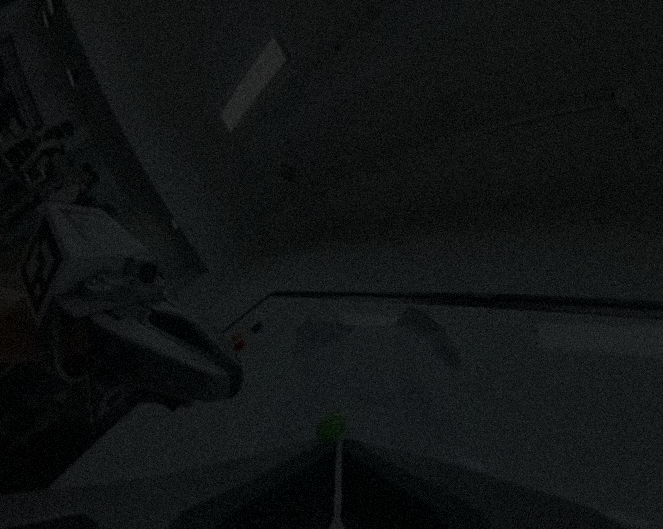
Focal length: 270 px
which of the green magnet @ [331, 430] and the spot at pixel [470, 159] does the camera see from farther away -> spot at pixel [470, 159]
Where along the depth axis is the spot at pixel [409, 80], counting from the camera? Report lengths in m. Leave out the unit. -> 1.63
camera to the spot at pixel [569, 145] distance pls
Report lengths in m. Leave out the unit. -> 1.04
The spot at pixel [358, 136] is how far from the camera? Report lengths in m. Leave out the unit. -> 2.11
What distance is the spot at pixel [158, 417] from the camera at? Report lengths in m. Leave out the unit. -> 0.41
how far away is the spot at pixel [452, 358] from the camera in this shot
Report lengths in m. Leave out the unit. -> 0.21
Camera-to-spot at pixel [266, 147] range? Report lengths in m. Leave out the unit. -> 2.91
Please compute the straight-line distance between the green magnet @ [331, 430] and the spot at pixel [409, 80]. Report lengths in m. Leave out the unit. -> 2.03
